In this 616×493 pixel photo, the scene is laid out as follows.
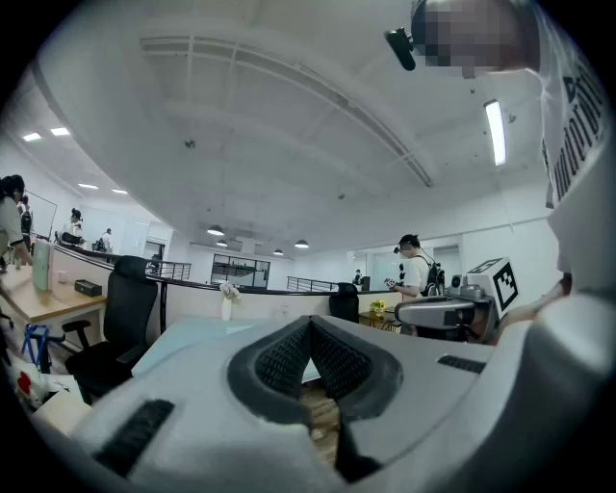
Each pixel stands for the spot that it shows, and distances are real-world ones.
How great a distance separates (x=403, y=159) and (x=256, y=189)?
3607 mm

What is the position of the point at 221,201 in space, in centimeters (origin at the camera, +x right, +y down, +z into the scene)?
(-270.1, -136.6, 415.9)

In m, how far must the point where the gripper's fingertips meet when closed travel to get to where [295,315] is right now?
1.429

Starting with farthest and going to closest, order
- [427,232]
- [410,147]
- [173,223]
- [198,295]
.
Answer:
[173,223] → [427,232] → [410,147] → [198,295]

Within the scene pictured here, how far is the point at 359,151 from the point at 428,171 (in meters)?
1.517

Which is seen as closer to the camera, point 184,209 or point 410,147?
point 410,147

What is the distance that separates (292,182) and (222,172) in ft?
5.815

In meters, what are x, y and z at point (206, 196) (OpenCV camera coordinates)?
(-3.075, -1.464, 3.833)

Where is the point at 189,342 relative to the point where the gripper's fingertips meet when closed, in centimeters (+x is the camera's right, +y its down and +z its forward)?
(-64.6, 48.2, 45.7)

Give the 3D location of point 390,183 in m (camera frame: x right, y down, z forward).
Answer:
(2.090, -1.516, 3.148)

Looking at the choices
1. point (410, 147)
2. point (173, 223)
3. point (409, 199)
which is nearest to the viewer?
point (410, 147)

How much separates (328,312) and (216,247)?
22.106ft

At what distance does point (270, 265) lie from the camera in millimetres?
6713

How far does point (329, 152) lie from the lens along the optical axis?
260.4 centimetres

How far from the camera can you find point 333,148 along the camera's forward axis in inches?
98.58

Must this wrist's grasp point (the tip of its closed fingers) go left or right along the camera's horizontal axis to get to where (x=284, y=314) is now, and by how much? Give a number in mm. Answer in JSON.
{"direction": "left", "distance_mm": 205}

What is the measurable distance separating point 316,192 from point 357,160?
1451 millimetres

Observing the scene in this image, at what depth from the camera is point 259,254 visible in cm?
667.6

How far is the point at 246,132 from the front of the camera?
7.050 ft

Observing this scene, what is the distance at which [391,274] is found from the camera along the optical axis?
5029 mm

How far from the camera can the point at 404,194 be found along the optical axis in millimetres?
3218

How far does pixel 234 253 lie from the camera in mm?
6528

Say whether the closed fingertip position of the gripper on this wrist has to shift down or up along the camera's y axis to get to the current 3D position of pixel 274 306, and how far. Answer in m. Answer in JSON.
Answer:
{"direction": "down", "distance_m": 0.538}

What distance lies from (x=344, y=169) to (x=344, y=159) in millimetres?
310

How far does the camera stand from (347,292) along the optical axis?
154.7 centimetres

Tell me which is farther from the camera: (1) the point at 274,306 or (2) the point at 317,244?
(2) the point at 317,244

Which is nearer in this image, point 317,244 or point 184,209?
point 184,209
